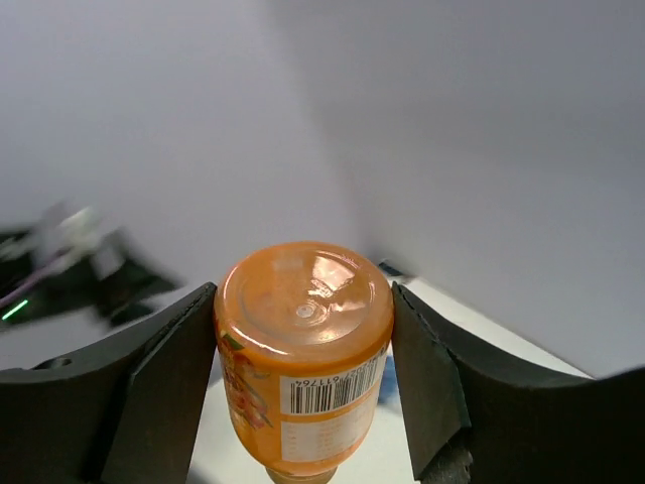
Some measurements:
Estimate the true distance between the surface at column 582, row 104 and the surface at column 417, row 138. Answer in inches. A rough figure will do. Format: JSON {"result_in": 10}
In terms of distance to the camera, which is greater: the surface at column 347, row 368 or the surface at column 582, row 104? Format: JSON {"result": "surface at column 582, row 104"}
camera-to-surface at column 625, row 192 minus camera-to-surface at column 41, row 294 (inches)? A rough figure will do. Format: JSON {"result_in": -5}
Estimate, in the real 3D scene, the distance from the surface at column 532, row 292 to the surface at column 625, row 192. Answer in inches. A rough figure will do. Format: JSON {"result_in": 8}
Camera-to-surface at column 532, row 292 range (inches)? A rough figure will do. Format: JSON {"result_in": 21}
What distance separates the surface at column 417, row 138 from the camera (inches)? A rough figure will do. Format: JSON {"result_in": 22}
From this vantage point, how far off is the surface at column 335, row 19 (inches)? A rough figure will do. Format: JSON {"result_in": 23}
